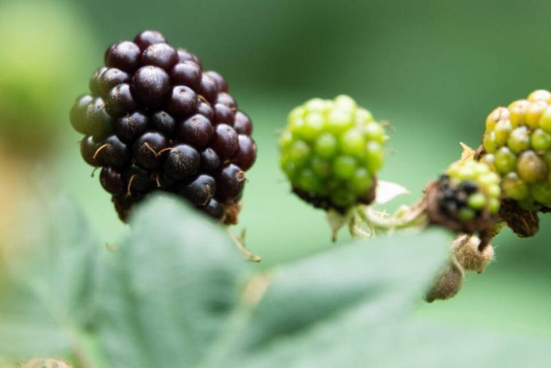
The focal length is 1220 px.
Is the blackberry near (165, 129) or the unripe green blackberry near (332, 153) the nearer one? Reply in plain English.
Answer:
The unripe green blackberry is the nearer one.
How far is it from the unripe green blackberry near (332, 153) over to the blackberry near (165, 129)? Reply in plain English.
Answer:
approx 1.2 inches
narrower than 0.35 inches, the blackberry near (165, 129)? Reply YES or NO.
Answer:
NO.
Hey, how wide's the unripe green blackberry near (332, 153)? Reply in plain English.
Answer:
About 0.4 inches.
